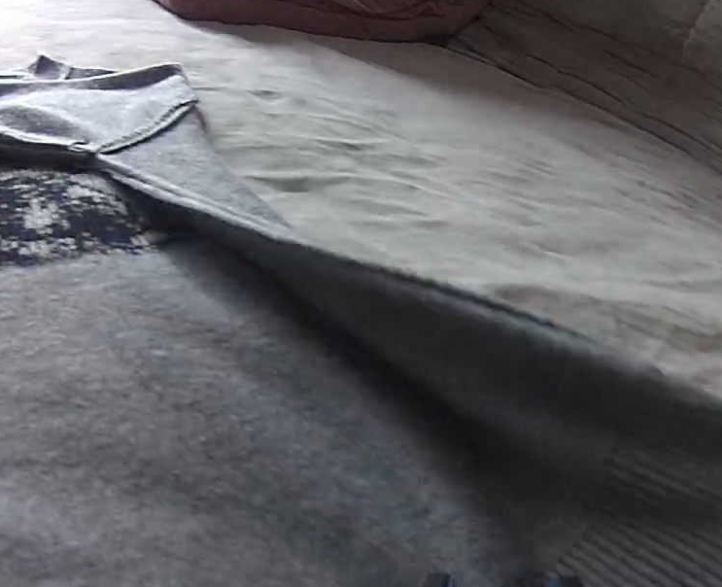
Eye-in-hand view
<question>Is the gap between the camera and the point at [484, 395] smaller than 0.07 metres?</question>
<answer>no</answer>
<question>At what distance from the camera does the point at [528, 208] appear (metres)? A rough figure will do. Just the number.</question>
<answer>0.47</answer>
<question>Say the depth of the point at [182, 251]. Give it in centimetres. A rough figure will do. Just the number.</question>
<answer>27</answer>
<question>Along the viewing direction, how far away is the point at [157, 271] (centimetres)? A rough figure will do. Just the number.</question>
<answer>25</answer>
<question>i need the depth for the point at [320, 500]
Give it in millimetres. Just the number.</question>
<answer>174</answer>
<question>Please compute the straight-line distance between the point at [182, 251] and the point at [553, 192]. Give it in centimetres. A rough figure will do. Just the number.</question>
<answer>32</answer>
